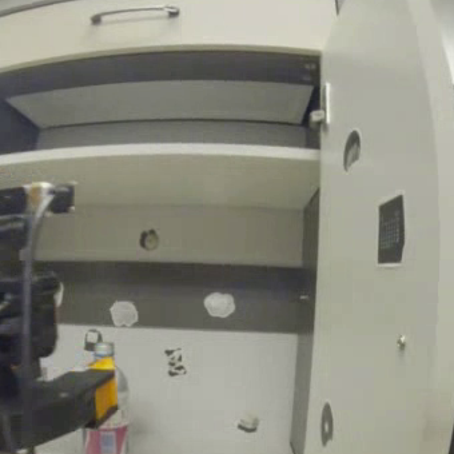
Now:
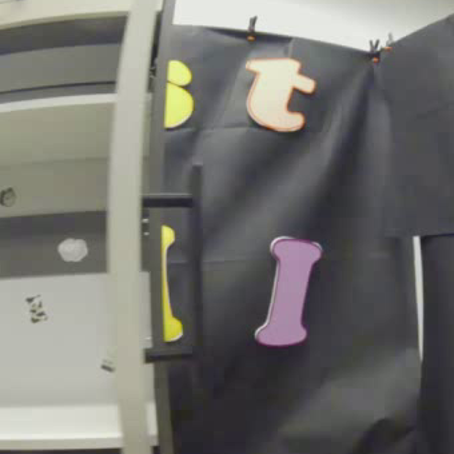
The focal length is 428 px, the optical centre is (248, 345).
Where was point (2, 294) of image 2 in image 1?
[138, 343]
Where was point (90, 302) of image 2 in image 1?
[236, 360]
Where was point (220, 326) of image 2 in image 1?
hidden
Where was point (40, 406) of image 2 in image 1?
out of view
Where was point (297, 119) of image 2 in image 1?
hidden
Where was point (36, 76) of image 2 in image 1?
[182, 109]
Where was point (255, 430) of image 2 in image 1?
out of view
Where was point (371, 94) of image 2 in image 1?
out of view
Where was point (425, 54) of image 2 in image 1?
out of view
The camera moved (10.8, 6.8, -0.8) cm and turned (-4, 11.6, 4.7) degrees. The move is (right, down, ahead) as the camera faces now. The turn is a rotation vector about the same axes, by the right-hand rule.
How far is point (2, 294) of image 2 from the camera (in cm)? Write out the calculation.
Match in image 1: (138, 343)
Lens distortion: too large to triangulate
Estimated depth: about 62.8 cm
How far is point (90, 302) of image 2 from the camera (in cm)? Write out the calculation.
Match in image 1: (236, 360)
Lens distortion: too large to triangulate
Estimated depth: about 66.8 cm
